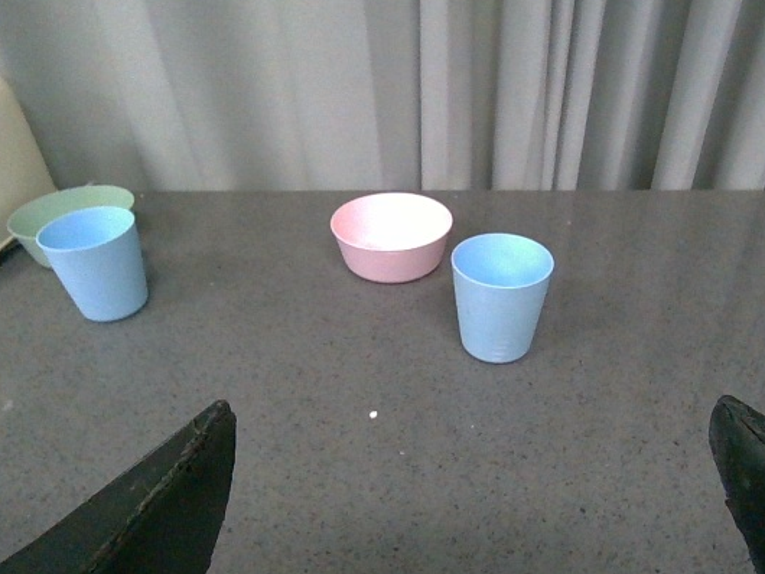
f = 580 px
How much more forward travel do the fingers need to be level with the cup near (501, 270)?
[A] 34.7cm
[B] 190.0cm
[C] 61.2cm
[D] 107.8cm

A

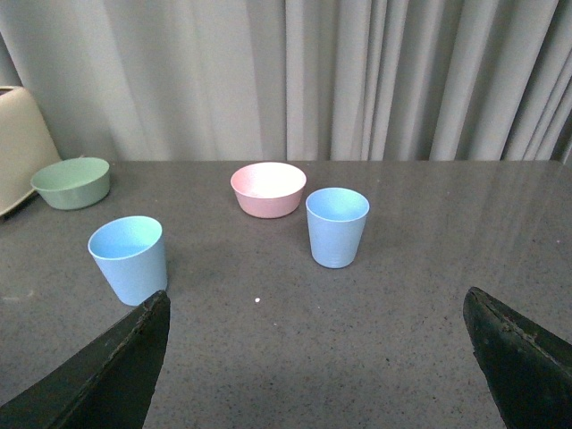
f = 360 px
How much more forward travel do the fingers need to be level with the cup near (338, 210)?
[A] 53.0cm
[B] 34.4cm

B

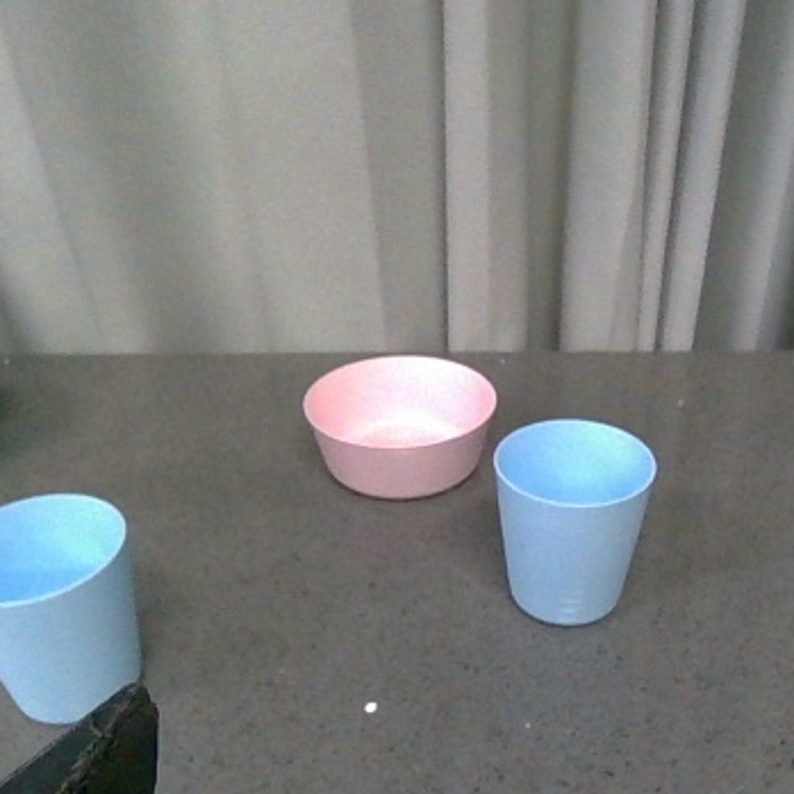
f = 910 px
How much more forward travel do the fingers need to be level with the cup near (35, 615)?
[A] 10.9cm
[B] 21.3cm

B

